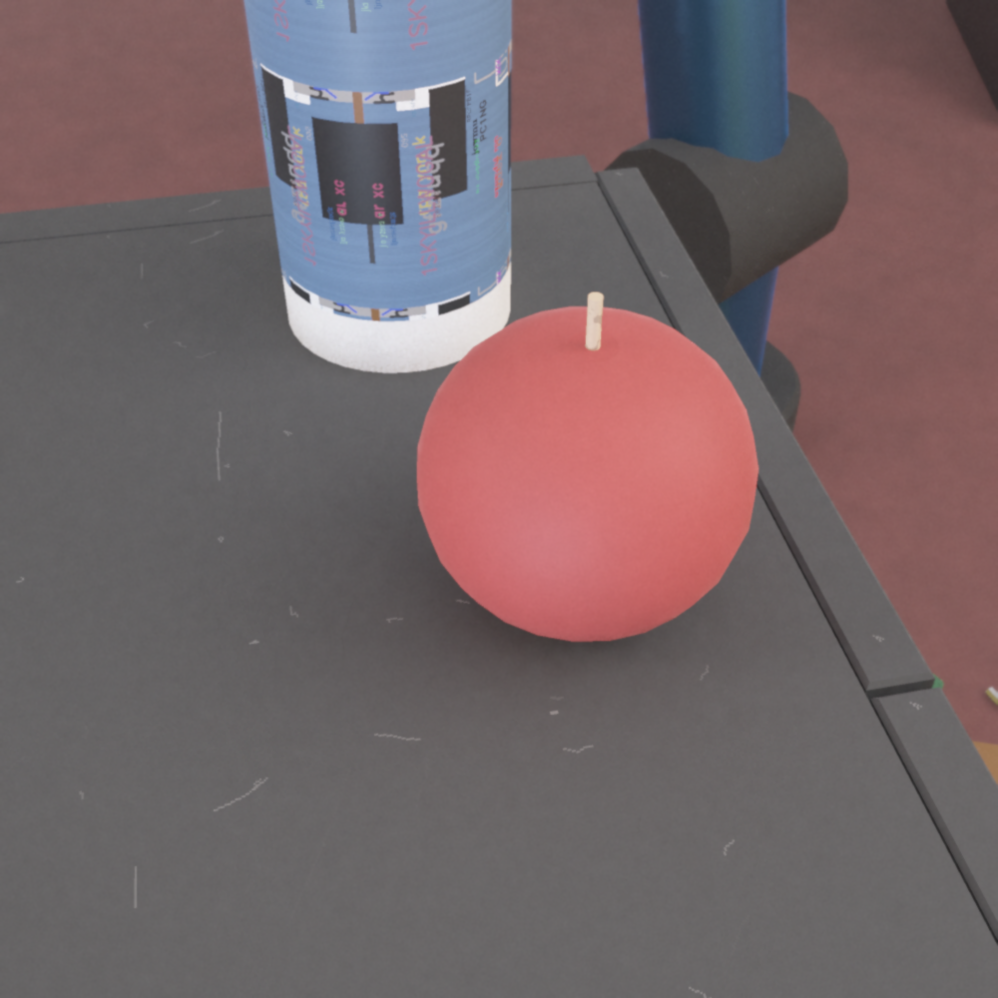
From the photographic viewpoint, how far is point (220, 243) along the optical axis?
1.152 ft

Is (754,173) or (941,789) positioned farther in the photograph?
(754,173)

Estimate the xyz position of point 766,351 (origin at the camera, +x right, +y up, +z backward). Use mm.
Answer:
(172, 94, -807)

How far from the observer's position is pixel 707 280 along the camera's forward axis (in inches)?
26.47

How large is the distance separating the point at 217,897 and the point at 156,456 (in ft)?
0.373

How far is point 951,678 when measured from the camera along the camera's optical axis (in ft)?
2.152

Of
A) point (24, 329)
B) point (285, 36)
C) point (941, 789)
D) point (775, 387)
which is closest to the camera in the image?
point (941, 789)

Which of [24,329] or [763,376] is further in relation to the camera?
[763,376]

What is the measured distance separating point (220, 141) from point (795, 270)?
0.509 m

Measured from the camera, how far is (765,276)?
2.331ft

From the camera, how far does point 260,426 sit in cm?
29.2

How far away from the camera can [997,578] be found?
70.8 centimetres

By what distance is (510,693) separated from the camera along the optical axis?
0.235 m

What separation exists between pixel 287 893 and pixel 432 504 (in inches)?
2.73

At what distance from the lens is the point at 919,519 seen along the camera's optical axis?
2.440 ft

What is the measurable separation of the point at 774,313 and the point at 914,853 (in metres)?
0.728

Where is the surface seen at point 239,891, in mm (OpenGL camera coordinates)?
(-42, -64, -205)

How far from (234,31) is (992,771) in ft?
3.381

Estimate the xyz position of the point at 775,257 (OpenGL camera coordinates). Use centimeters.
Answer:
(15.1, 13.2, -68.9)

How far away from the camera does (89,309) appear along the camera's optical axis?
327mm

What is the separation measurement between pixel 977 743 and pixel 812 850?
0.436m

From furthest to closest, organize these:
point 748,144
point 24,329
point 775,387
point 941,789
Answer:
1. point 775,387
2. point 748,144
3. point 24,329
4. point 941,789

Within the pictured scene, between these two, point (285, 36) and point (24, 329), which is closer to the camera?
point (285, 36)
